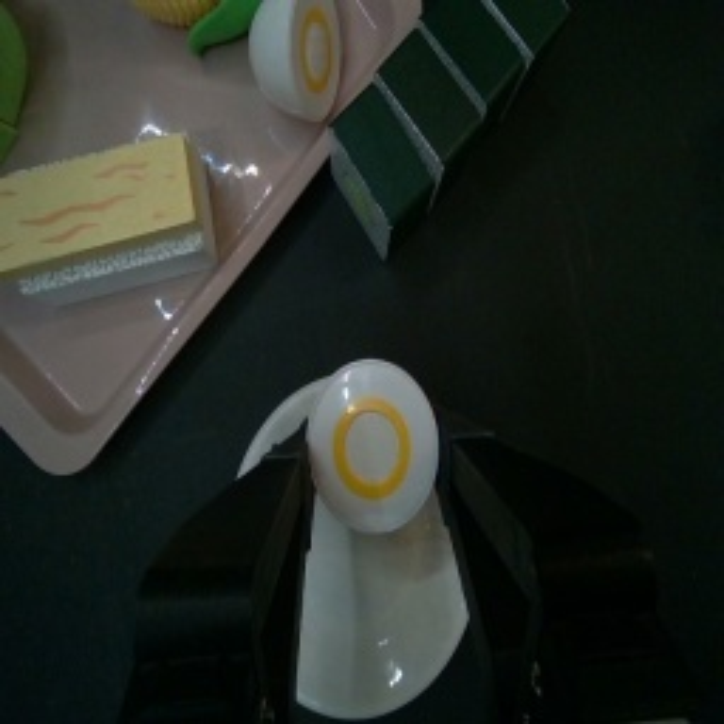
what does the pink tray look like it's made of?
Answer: Glossy plastic, by the look of it
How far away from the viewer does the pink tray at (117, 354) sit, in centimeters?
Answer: ~18.1 centimeters
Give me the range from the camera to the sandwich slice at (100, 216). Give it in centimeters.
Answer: ~15.4 centimeters
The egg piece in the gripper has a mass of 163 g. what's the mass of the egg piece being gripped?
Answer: The gripped egg piece has a mass of 163 g.
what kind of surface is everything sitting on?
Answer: A dark, plain surface
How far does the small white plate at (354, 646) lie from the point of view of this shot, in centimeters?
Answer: ~17.0 centimeters
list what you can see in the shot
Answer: A pink tray with a yellow-topped block, a toy egg half and some green and yellow pieces, a row of dark green blocks, a white dish, and another toy egg half between black gripper jaws.
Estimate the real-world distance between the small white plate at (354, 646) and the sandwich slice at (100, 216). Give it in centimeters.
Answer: ~15.1 centimeters
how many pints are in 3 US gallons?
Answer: There are 24 US pints in 3 US gallons.
